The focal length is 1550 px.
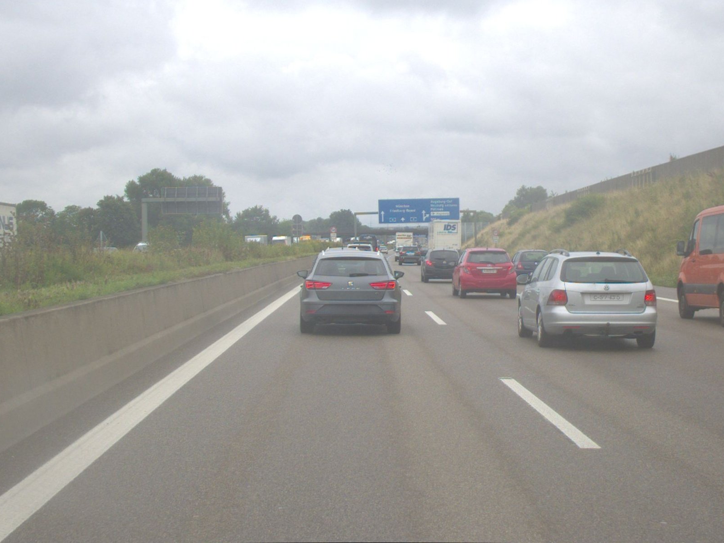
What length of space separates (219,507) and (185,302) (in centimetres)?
1420

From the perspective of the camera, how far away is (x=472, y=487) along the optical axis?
9.75 metres

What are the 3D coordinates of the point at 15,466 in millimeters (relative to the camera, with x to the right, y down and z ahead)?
(-2360, 1322, 10576)

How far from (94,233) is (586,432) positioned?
14145 mm

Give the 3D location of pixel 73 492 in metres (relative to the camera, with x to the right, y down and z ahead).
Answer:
(-1.77, 1.35, 9.52)

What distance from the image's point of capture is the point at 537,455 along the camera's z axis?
11.4 meters

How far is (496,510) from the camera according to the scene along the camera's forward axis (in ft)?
29.6

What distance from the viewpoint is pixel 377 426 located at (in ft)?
43.5

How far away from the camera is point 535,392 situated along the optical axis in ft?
53.2

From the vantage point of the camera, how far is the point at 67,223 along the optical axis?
2528 centimetres

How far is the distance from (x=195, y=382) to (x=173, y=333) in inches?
162

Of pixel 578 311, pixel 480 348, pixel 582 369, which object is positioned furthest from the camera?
pixel 480 348

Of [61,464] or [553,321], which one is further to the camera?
[553,321]

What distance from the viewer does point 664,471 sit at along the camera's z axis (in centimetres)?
1051

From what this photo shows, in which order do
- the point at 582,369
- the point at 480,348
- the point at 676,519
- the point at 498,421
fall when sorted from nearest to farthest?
1. the point at 676,519
2. the point at 498,421
3. the point at 582,369
4. the point at 480,348

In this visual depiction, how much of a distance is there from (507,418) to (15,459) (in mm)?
4594

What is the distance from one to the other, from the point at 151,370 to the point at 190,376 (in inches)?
25.4

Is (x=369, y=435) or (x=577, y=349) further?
(x=577, y=349)

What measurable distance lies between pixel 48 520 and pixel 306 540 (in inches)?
62.5

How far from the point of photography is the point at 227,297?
29.6 meters

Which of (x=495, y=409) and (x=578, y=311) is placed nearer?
(x=495, y=409)

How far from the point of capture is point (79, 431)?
12547 mm

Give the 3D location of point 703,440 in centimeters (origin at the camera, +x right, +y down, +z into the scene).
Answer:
(271, 134, 1232)
